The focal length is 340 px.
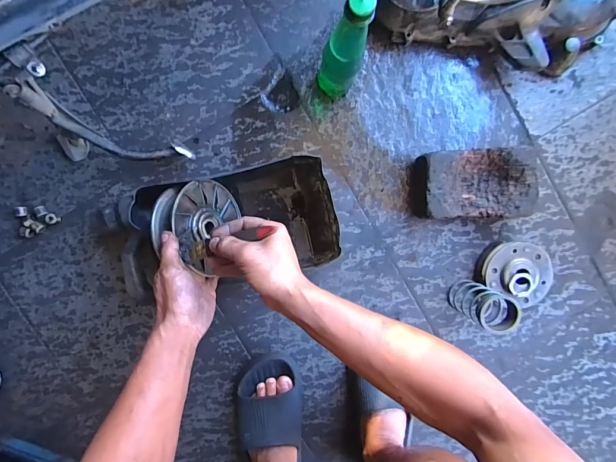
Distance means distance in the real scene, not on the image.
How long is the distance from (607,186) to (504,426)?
50.6 centimetres

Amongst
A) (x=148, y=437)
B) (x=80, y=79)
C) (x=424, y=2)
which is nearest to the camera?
(x=148, y=437)

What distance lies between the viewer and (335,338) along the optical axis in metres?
0.363

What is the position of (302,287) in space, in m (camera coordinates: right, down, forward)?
(-0.007, 0.063, 0.376)

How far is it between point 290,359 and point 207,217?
289 mm

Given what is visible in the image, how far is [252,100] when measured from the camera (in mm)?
564

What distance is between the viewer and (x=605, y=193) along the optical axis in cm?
59.0

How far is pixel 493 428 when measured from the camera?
306 mm

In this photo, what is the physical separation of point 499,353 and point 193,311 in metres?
0.532

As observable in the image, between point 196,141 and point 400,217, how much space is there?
36.3 centimetres

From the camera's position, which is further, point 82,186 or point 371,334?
point 82,186

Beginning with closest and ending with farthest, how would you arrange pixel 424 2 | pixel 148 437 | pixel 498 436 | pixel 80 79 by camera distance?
pixel 498 436
pixel 148 437
pixel 424 2
pixel 80 79

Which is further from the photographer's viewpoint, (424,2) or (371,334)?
(424,2)

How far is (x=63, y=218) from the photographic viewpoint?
1.831ft

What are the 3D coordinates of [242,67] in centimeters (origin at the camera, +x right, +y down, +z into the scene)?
(-10.6, -26.4, 55.8)

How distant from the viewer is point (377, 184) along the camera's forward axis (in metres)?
0.579

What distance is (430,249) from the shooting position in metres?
0.590

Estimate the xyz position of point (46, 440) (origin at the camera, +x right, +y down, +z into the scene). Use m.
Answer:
(-0.465, 0.373, 0.578)

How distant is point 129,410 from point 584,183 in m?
0.744

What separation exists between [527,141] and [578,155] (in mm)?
86

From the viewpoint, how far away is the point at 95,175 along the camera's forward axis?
560 millimetres

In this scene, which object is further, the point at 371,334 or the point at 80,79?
the point at 80,79

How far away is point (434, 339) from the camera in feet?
1.173
